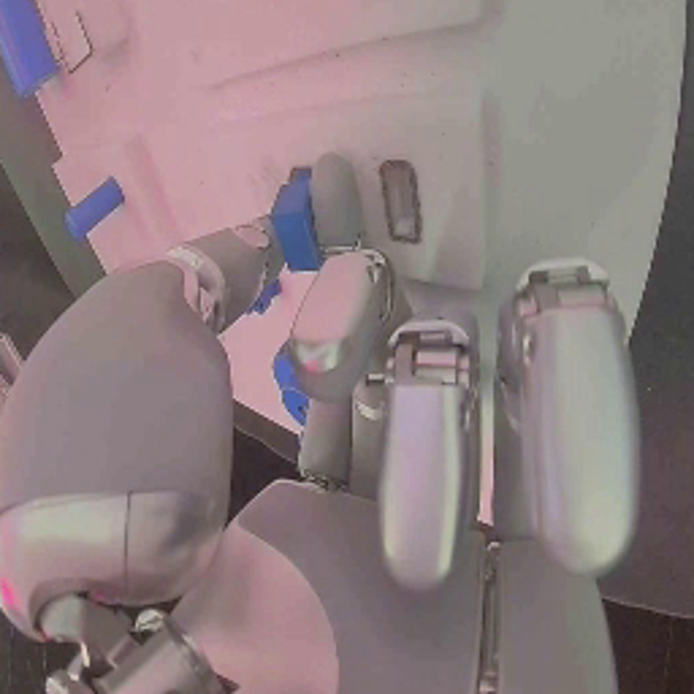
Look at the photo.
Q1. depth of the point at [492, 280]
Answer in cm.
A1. 12.0 cm.

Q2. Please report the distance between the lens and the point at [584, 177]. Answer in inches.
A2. 3.3 in.

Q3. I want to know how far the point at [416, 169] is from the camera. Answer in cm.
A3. 10.1 cm.

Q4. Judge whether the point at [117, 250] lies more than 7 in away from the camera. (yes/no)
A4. Yes.

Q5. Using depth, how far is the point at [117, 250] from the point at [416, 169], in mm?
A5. 246 mm.

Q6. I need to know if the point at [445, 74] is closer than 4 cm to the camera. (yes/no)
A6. No.

